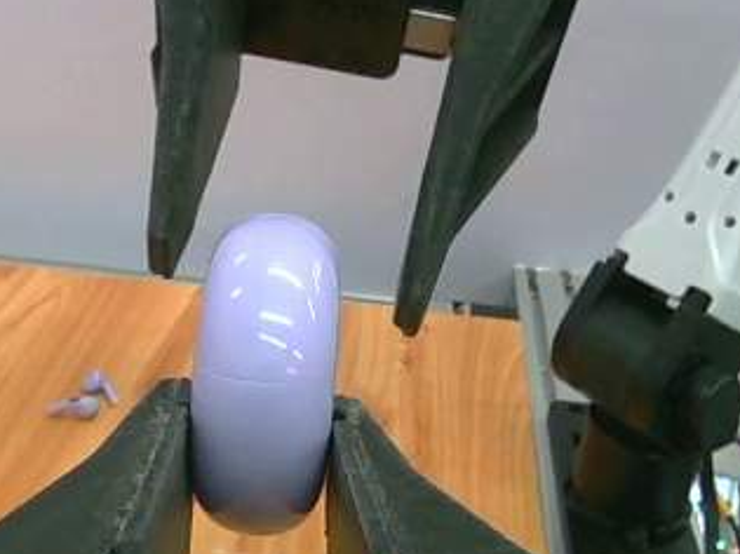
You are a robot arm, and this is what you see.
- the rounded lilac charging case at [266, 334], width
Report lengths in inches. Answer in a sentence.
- Edge to edge, the rounded lilac charging case at [266, 334] spans 0.7 inches.
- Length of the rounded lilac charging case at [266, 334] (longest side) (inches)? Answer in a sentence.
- Measured along its longest side, the rounded lilac charging case at [266, 334] is about 1.8 inches.
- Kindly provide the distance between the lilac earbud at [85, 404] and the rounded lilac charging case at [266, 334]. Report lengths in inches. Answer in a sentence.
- In the real scene, the lilac earbud at [85, 404] and the rounded lilac charging case at [266, 334] are separated by 19.5 inches, point to point.
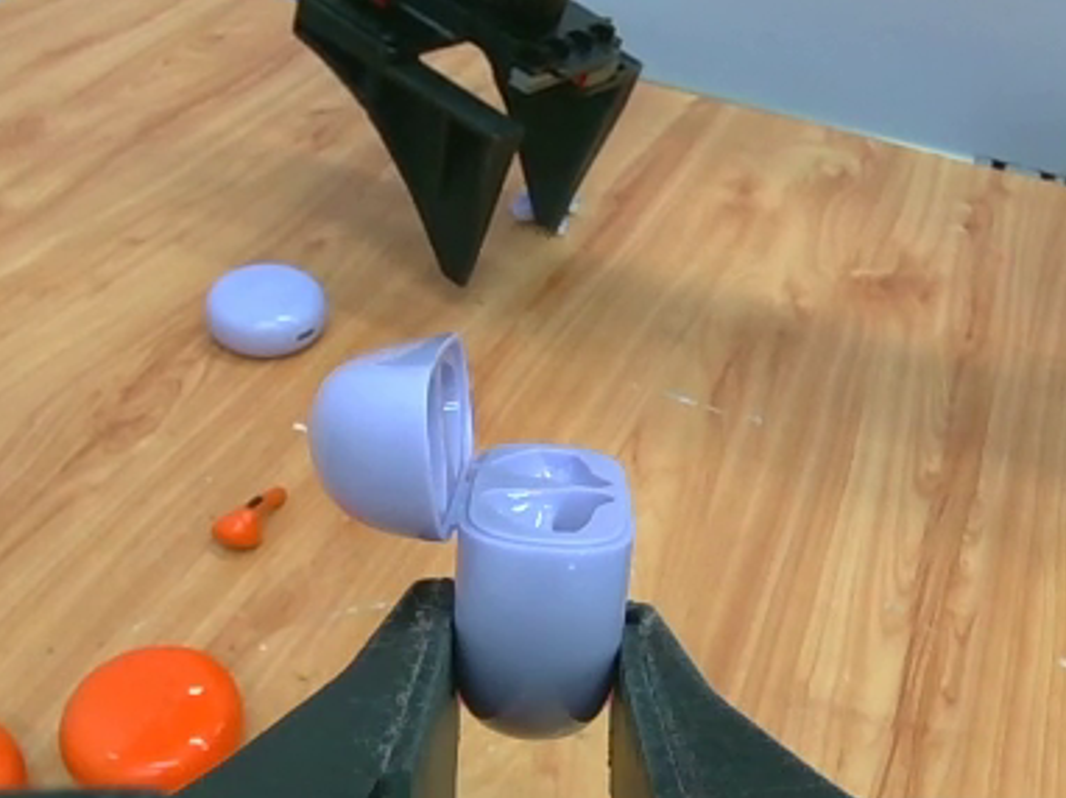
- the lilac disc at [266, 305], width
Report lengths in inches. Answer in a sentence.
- Edge to edge, the lilac disc at [266, 305] spans 1.8 inches.
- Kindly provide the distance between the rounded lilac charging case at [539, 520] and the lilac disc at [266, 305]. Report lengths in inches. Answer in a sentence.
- In the real scene, the rounded lilac charging case at [539, 520] and the lilac disc at [266, 305] are separated by 13.6 inches, point to point.
